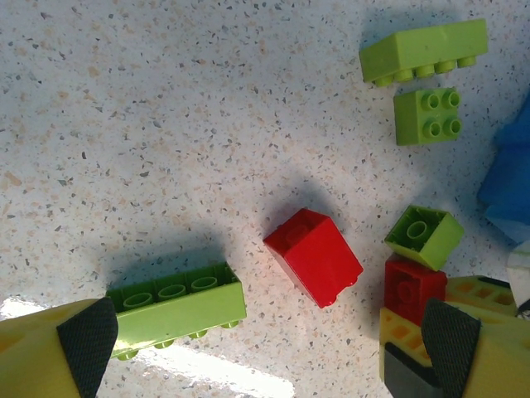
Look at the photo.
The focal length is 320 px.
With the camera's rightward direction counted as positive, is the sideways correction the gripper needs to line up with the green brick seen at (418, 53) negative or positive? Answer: Positive.
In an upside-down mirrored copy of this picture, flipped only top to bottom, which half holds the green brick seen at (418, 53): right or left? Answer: Right.
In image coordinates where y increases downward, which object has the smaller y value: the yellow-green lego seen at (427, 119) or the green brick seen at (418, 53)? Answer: The green brick.
